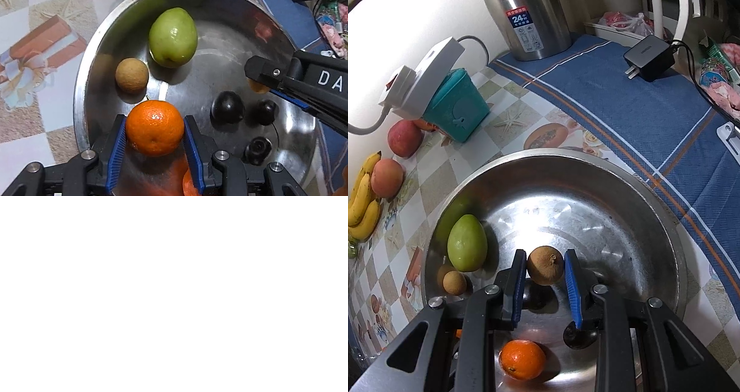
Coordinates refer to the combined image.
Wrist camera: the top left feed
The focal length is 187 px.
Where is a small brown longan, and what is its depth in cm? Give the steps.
Pixel: (132, 75)
Edge pixels: (127, 94), (136, 58)
Size in pixels = √((136 - 127)² + (94 - 58)²) = 37 px
Physical size ≈ 2.7 cm
Depth = focal length × physical size / size in pixels = 187 × 2.7 / 37 = 13.6 cm
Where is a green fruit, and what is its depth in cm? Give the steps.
Pixel: (173, 38)
Edge pixels: (148, 38), (198, 38)
Size in pixels = 198 - 148 = 50 px
Physical size ≈ 3.8 cm
Depth = focal length × physical size / size in pixels = 187 × 3.8 / 50 = 14.2 cm
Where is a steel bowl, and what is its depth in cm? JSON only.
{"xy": [101, 51], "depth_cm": 11.7}
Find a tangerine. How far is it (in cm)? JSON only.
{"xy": [155, 127], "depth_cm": 9.8}
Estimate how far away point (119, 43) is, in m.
0.132
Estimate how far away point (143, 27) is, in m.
0.148
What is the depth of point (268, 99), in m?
0.169
